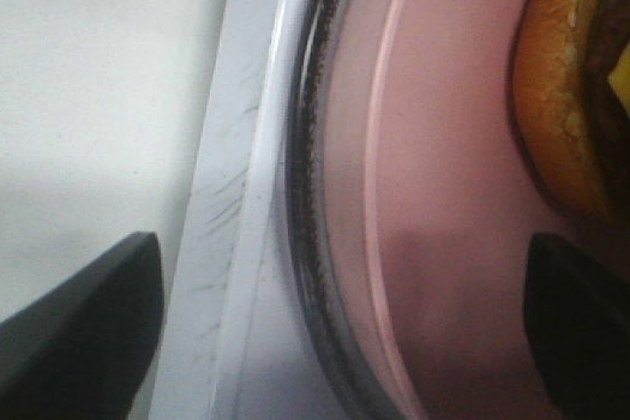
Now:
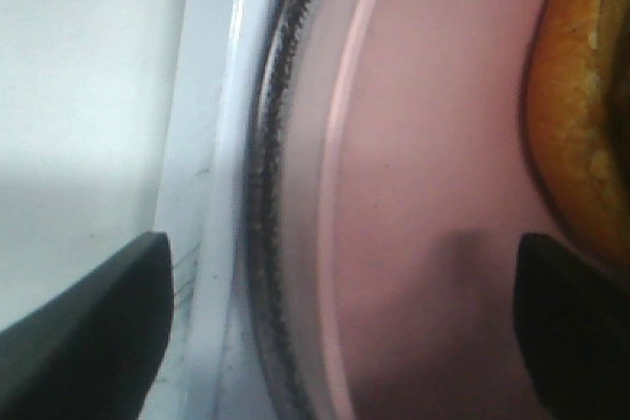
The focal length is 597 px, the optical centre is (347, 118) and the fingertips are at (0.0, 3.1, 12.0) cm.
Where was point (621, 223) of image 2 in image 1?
[589, 176]
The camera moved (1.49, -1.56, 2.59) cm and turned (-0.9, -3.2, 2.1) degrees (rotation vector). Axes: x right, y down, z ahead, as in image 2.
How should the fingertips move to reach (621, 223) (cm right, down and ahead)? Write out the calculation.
Match in image 1: (589, 176)
Lens distortion: small
Corrected for the turn = (589, 176) rotated by (0.9, 3.2, -2.1) degrees = (630, 158)
Disparity in y = 158 − 223 = -65 px
Pixels from centre = 158 − 118 = 40 px
Depth = (focal length × move down − pixels from centre × move ahead) ÷ disparity = (597 × (-1.56) − 40 × 2.59) ÷ (-65) = (-931.32 − 103.6) ÷ (-65) = -1034.92 ÷ (-65) = 15.9 cm
Right of the camera = (x − centre x) × depth ÷ focal length = (621 − 347) × 15.9 ÷ 597 = 7.3 cm
Down from the camera = (y − centre y) × depth ÷ focal length = (223 − 118) × 15.9 ÷ 597 = 2.8 cm
From the fingertips = (right, down, depth) − fingertips = (7.3, 2.8, 15.9) − (0.0, 3.1, 12.0) = (7.3, -0.3, 3.9) cm
Between the fingers? no
